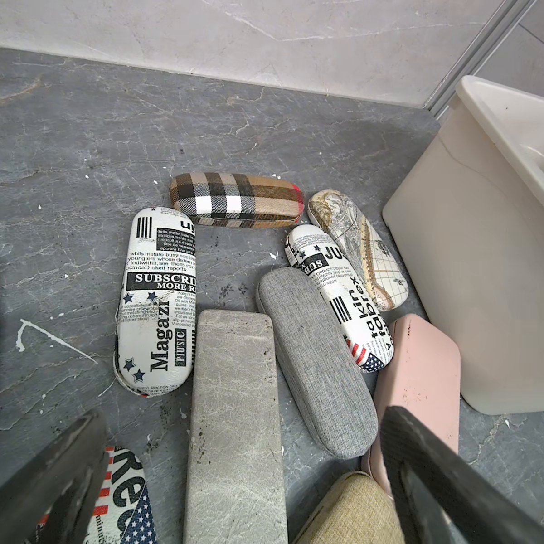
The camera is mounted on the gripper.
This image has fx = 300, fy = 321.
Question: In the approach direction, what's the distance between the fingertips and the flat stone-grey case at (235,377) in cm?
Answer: Around 11.0 centimetres forward.

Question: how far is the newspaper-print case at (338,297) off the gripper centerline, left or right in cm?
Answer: Roughly 9.3 centimetres to the right for the newspaper-print case at (338,297).

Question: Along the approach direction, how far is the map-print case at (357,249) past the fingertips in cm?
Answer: Around 25.2 centimetres to go.

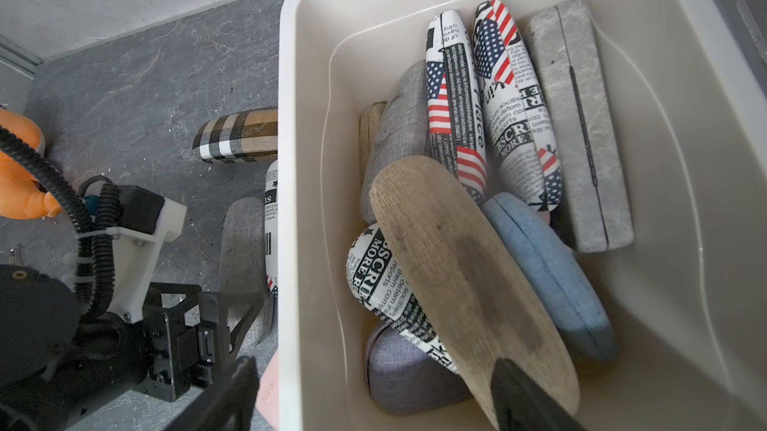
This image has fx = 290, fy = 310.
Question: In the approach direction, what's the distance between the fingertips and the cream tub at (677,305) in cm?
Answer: Around 6.1 centimetres forward.

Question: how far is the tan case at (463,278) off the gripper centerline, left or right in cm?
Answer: Roughly 4.2 centimetres to the right for the tan case at (463,278).

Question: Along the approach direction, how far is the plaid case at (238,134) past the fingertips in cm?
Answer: Around 30.6 centimetres to go.

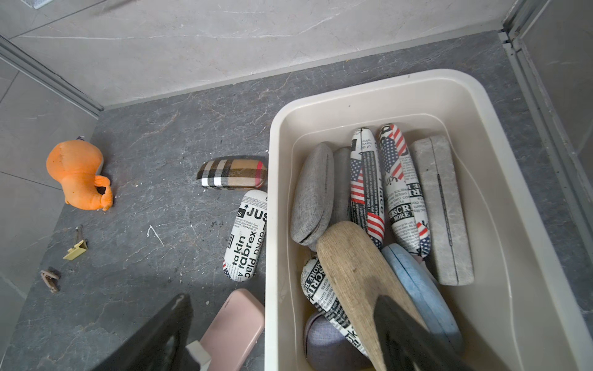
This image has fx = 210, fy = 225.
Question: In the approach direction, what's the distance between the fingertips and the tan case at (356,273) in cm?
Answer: Around 8.0 centimetres forward.

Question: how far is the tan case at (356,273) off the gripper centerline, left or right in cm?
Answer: Roughly 6.7 centimetres to the right for the tan case at (356,273).

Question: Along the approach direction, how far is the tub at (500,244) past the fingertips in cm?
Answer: Around 8.6 centimetres to go.

